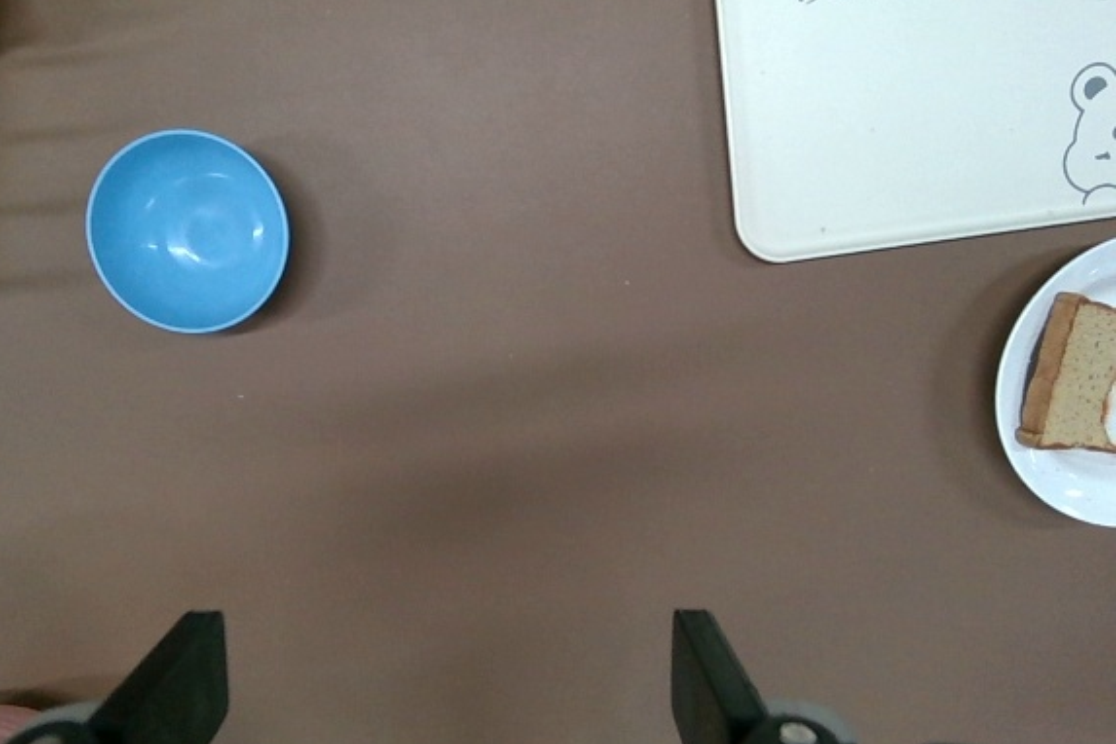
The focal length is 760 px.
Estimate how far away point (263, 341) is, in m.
0.564
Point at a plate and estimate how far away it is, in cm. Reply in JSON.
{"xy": [1074, 480], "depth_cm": 56.8}
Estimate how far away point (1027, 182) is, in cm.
54.6
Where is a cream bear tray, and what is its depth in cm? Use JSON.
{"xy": [918, 12], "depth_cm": 52.8}
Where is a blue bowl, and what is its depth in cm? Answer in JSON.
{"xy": [187, 224], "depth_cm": 53.6}
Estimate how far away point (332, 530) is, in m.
0.587
